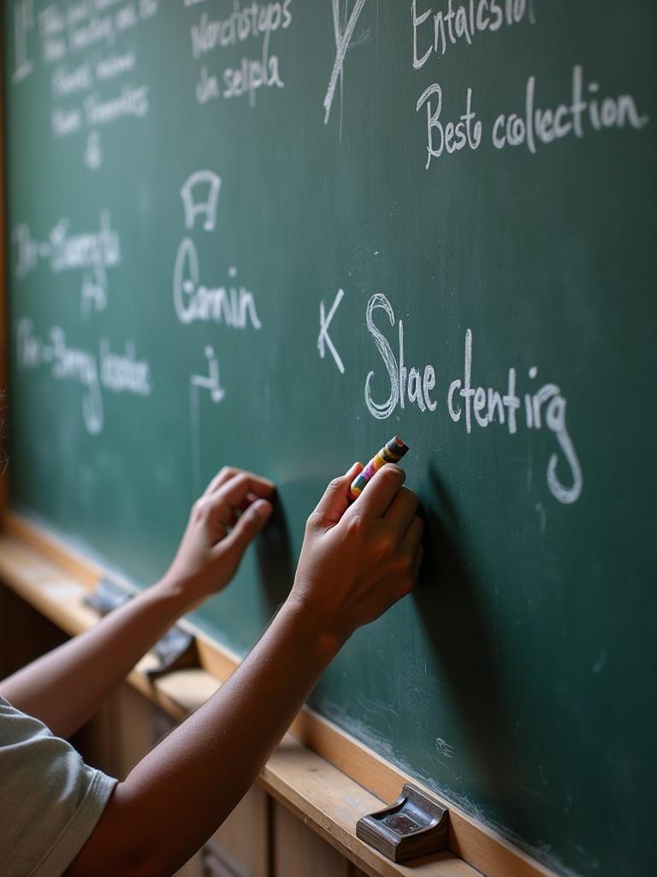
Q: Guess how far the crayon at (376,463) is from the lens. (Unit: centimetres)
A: About 107.6 cm from the camera.
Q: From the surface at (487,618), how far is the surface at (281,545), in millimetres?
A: Straight line: 301 mm.
